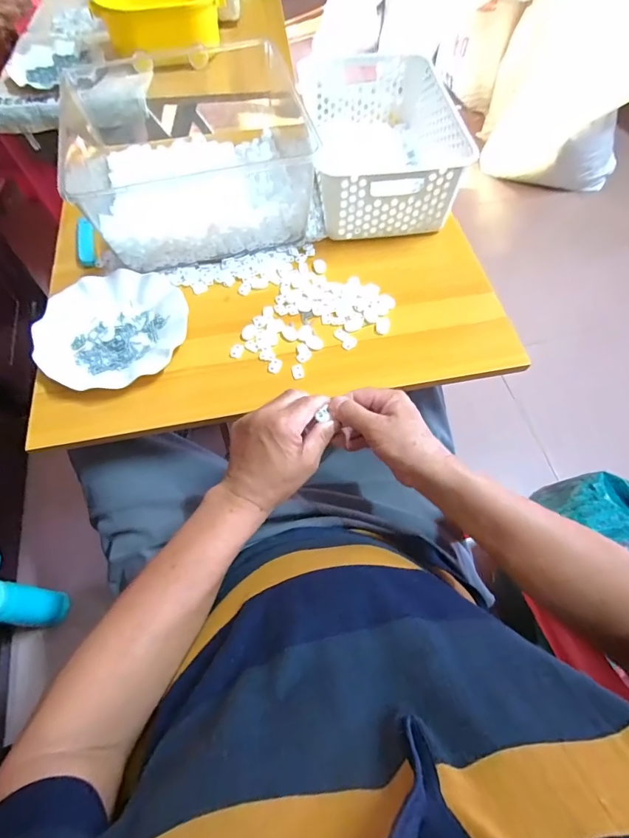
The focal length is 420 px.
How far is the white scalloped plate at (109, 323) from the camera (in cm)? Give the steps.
Opposite edges: (31, 329), (187, 329)
True span ≈ 19.8 cm
Span in pixels = 187 - 31 = 156 px
Depth = focal length × true span / span in pixels = 420 × 19.8 / 156 = 53.3 cm
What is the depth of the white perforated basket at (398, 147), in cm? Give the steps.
Opposite edges: (387, 55), (387, 237)
True span ≈ 28.1 cm
Span in pixels = 237 - 55 = 182 px
Depth = focal length × true span / span in pixels = 420 × 28.1 / 182 = 64.8 cm
